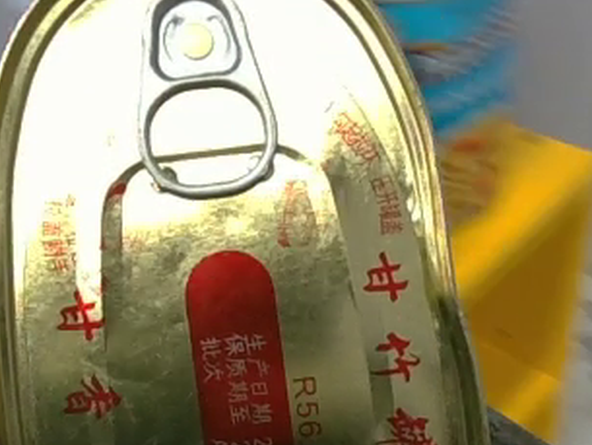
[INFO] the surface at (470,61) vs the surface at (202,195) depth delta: 17.9 cm
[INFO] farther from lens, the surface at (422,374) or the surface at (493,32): the surface at (493,32)
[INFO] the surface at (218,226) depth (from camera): 12.0 cm
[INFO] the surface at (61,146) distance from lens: 11.8 cm
